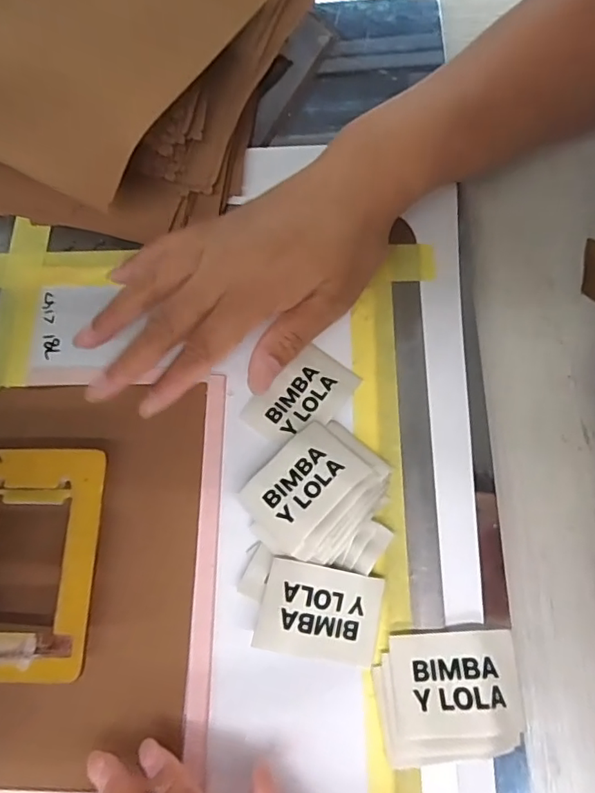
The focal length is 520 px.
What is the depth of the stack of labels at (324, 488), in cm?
25.6
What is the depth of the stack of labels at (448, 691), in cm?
23.0
